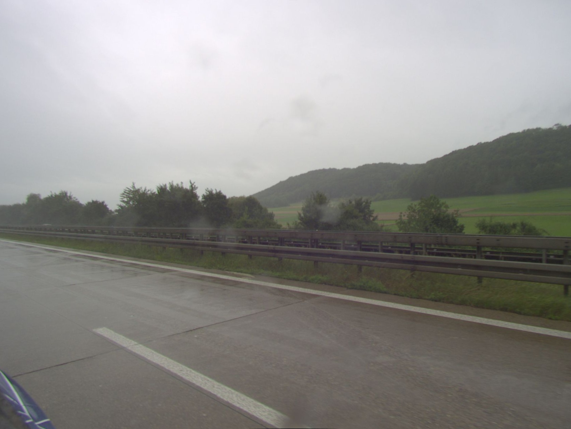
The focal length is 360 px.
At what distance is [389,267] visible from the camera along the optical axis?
24.8 feet

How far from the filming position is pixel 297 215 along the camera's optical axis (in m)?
41.9

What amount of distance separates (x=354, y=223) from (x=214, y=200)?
24598 millimetres

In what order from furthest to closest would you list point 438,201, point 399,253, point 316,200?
1. point 438,201
2. point 316,200
3. point 399,253

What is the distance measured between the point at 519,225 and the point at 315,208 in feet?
63.8

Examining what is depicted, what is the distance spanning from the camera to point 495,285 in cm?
666

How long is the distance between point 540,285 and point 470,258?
10.6 feet

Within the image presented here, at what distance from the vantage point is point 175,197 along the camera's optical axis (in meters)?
61.3

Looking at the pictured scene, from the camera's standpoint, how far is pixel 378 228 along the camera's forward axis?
35033 mm

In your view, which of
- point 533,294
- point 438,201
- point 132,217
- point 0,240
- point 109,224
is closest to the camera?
point 533,294

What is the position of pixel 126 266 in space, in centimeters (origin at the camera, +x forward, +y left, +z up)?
(1278, 562, -180)

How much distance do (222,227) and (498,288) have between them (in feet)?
157

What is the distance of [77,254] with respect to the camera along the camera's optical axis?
18.8m

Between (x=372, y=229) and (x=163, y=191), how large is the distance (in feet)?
131

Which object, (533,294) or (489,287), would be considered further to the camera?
(489,287)

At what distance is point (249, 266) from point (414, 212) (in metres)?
54.2

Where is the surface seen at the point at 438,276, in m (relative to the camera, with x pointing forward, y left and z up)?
(6.86, -2.99, -1.18)

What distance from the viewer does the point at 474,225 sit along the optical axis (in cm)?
2943

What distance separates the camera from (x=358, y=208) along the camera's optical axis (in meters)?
69.7

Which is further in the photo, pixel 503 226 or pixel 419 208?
pixel 419 208

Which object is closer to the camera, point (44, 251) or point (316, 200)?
point (44, 251)

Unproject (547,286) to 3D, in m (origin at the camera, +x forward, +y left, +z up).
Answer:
(5.61, -4.23, -1.12)

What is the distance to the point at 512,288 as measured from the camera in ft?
21.0
